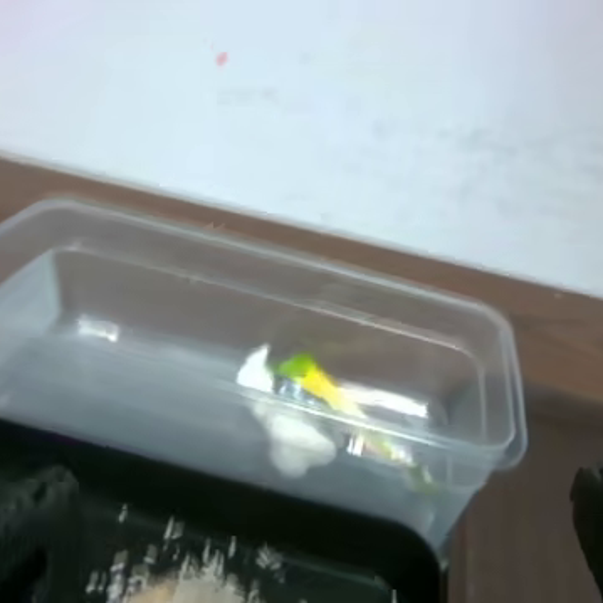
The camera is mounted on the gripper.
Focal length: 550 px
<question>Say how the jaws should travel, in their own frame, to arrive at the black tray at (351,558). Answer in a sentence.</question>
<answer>Head 1.5 centimeters right, 18.3 centimeters down and 13.3 centimeters forward.</answer>
